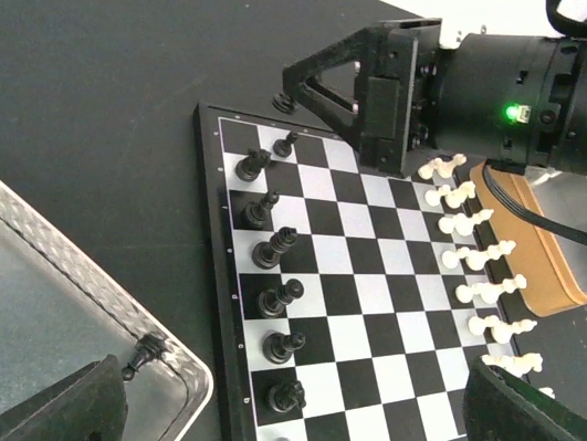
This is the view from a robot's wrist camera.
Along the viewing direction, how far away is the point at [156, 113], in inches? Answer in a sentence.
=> Measured from the camera, the point at [156, 113] is 13.0 in away.
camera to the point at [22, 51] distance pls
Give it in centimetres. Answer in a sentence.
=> The z-distance from the camera to the point at [22, 51] is 29.9 cm.
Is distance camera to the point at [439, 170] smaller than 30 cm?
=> no
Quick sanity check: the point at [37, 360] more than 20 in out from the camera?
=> no
